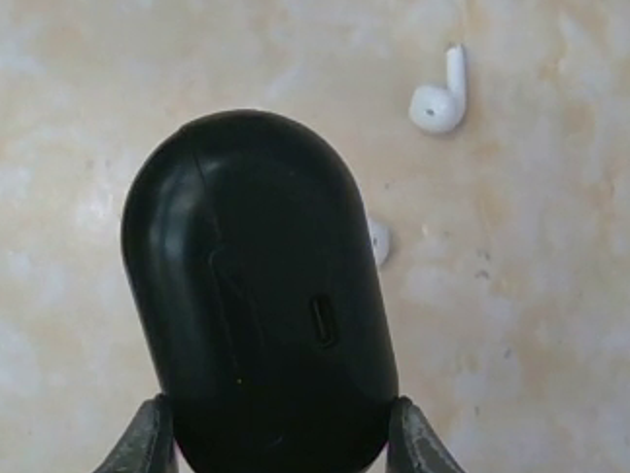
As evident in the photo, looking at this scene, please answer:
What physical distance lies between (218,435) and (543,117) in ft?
0.660

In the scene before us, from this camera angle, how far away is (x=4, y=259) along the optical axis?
12.20 inches

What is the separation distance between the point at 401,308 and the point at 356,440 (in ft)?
0.523

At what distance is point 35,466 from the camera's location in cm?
30.1

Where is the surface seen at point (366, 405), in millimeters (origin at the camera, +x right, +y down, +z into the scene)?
(8, 27, 134)

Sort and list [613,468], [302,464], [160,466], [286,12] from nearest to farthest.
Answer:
[160,466]
[302,464]
[613,468]
[286,12]

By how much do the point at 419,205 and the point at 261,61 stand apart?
76mm

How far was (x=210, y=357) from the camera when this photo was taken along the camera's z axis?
4.94 inches

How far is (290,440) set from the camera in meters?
0.130

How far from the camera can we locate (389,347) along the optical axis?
14.1cm

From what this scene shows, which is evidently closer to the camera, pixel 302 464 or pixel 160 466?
pixel 160 466

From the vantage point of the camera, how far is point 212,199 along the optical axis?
123 mm

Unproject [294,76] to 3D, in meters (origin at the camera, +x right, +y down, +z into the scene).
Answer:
(-0.007, -0.056, 0.304)

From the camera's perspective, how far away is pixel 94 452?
0.299 metres

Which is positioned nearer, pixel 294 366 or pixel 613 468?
pixel 294 366

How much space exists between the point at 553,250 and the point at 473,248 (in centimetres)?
2.7

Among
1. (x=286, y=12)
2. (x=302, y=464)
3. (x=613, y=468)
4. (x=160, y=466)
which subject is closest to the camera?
(x=160, y=466)

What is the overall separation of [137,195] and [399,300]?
0.177 m

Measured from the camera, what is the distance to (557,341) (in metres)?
0.284

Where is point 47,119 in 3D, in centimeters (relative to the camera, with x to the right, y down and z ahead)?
(-9.8, -4.2, 31.4)

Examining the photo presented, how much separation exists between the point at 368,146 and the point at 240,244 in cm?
18.0

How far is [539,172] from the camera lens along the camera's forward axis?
0.955ft
